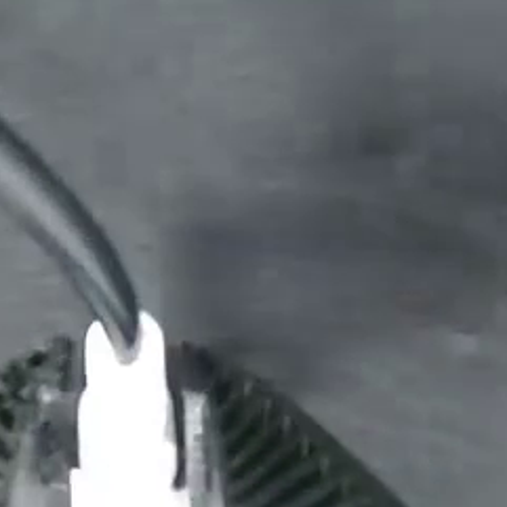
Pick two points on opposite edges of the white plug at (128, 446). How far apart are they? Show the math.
Actual size ≈ 1.2 cm
Endpoints: (79, 449), (175, 445)
Apparent size = √((175 − 79)² + (449 − 445)²) = 96 px
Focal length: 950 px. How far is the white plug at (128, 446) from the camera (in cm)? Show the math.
Distance = focal length × actual size ÷ apparent size = 950 × 1.2 ÷ 96 = 11.9 cm
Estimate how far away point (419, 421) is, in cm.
15.1
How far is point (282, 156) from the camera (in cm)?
12.4
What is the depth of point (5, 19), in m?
0.114
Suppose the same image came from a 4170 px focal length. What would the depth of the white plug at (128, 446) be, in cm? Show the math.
Distance = focal length × actual size ÷ apparent size = 4170 × 1.2 ÷ 96 = 52.1 cm
